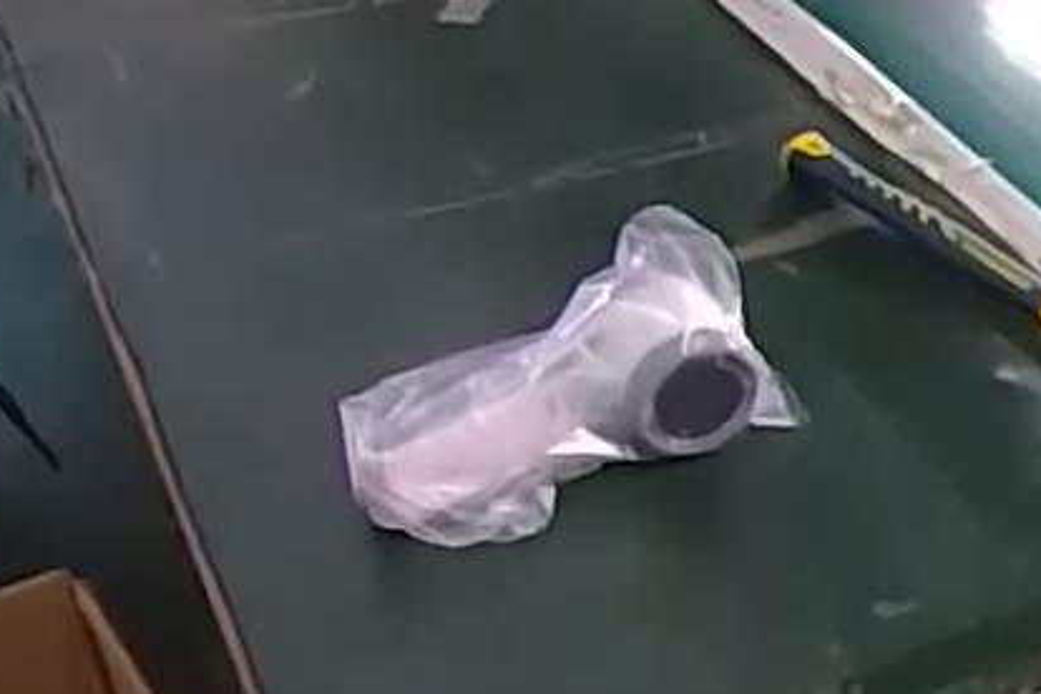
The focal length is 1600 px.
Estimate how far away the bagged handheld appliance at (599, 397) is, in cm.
64.4
